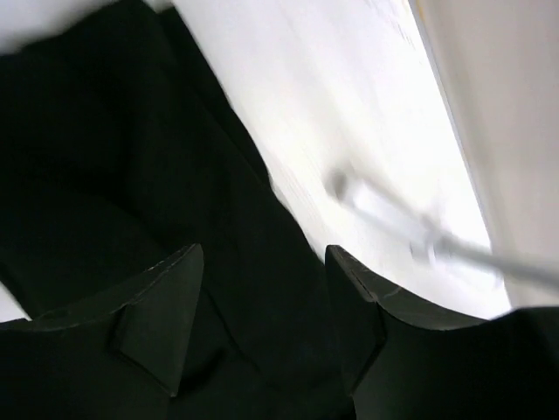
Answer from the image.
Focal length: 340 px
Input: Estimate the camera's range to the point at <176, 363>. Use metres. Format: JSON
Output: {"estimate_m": 0.111}
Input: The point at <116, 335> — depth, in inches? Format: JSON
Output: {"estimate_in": 2.7}
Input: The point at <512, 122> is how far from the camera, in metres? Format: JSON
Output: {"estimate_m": 0.448}
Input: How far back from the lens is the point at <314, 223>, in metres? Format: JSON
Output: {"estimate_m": 0.367}
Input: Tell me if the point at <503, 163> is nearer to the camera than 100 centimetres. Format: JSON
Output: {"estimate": true}
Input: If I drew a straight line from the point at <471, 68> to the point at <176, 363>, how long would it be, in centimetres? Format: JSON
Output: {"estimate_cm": 49.4}
